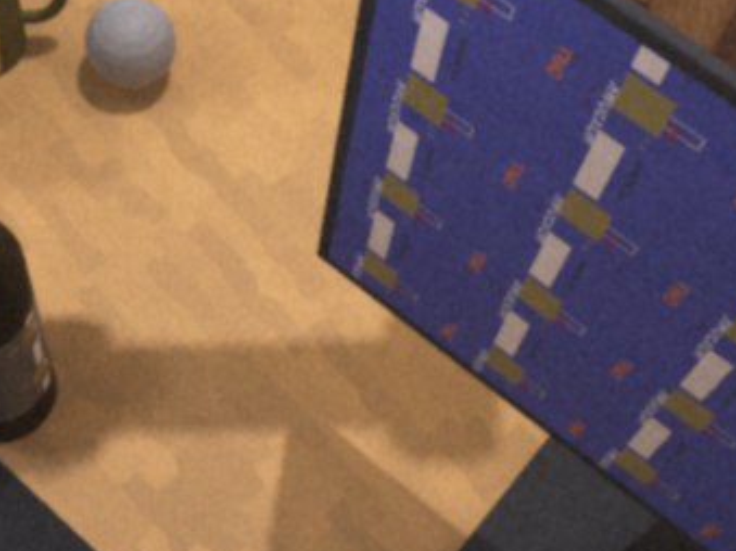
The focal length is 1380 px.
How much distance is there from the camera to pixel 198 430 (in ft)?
3.032

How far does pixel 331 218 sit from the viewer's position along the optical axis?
0.800m

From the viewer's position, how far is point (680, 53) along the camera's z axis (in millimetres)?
509

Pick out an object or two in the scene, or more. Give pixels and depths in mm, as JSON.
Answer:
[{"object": "monitor", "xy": [676, 348], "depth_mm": 655}]

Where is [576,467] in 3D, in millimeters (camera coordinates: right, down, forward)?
(140, 129, 932)

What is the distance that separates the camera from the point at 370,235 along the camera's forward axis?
78.2 centimetres

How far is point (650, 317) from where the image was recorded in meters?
0.651

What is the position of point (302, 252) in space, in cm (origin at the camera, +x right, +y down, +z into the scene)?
(-4.7, -1.6, 99.0)

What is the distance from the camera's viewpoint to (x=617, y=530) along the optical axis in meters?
0.916

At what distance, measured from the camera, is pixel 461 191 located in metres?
0.682

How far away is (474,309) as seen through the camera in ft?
2.503
